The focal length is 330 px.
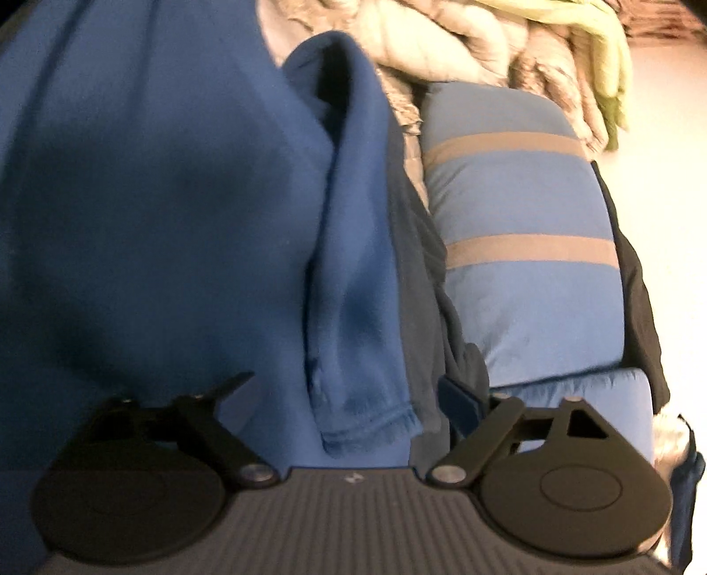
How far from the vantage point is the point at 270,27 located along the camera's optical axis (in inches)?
9.42

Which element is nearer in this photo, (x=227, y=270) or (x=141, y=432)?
(x=141, y=432)

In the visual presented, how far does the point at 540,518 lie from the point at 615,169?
1.079 m

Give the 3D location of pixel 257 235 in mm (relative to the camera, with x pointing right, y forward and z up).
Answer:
(-46, 151, 31)

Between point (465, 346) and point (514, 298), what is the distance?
4.14 inches

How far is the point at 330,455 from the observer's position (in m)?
0.172

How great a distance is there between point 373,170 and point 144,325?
0.619 feet

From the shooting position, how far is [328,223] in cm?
19.4

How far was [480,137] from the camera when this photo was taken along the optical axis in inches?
19.00

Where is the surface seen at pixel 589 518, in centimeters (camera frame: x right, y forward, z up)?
(4.0, 3.5, -3.7)

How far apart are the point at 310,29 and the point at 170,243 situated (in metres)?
0.398

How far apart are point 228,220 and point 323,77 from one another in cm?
16.9

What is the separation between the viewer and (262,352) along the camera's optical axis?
153 mm

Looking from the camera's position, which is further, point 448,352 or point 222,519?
point 448,352

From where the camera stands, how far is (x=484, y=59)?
0.464 meters

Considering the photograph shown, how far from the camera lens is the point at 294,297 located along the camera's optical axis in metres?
0.177

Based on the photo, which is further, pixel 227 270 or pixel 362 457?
pixel 362 457

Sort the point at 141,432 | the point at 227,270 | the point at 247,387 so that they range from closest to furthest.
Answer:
the point at 141,432 < the point at 247,387 < the point at 227,270

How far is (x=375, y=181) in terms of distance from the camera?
0.771 ft

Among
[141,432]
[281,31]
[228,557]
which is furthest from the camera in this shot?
[281,31]

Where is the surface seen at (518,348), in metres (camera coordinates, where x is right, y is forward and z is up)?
(0.219, 0.391, -0.064)

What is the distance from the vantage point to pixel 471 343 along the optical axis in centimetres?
39.5

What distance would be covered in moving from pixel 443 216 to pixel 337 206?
342 millimetres
